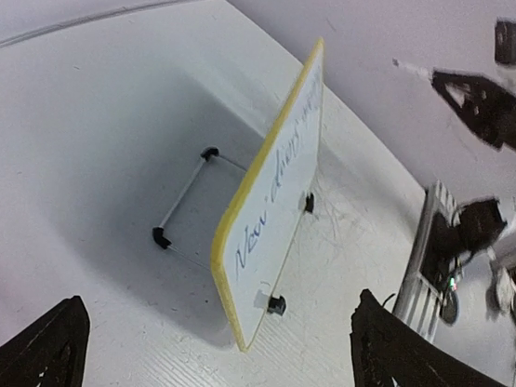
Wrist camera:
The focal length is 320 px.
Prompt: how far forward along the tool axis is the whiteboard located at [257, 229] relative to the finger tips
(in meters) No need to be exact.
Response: Around 0.10 meters.

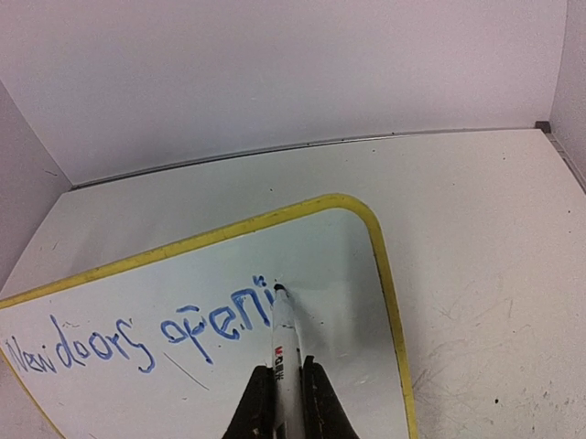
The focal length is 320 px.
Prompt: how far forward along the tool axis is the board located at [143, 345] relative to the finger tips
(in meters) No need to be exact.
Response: Around 0.05 meters.

